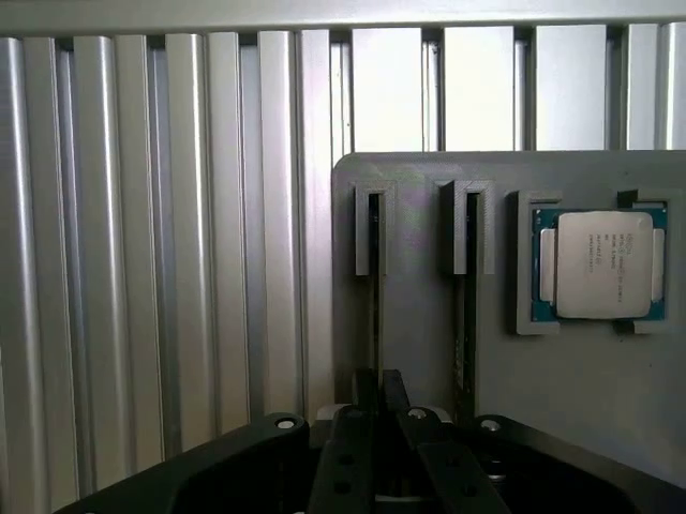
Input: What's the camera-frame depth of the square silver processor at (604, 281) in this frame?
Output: 16.3 centimeters
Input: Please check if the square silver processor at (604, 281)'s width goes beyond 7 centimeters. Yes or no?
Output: No
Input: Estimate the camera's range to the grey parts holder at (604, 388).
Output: 18.0 centimeters
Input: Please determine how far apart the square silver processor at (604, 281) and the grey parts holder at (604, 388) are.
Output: 5.1 centimeters
